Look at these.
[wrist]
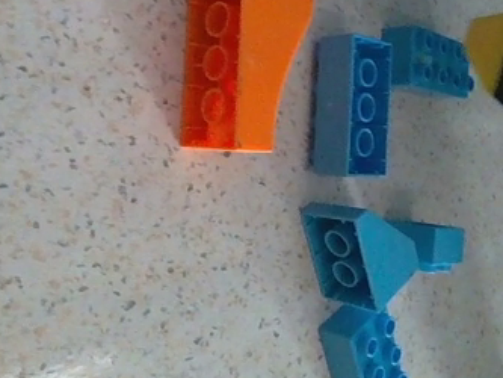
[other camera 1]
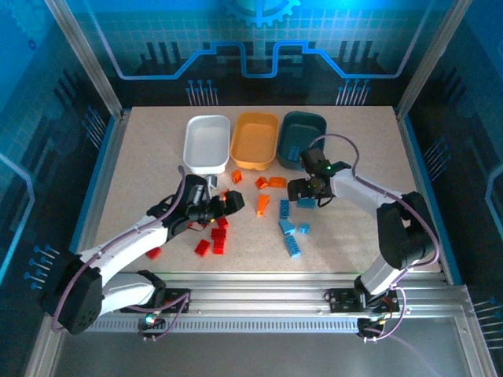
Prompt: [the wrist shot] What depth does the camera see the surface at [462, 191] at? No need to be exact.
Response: ~15 inches

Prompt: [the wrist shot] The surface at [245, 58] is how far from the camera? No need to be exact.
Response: ~8 inches

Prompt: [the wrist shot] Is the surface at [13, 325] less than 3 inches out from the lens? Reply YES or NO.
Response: NO

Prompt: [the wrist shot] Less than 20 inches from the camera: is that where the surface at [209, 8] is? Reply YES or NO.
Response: YES

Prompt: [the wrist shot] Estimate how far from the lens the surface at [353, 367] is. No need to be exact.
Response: ~11 inches

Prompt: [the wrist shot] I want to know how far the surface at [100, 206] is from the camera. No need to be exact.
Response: ~8 inches

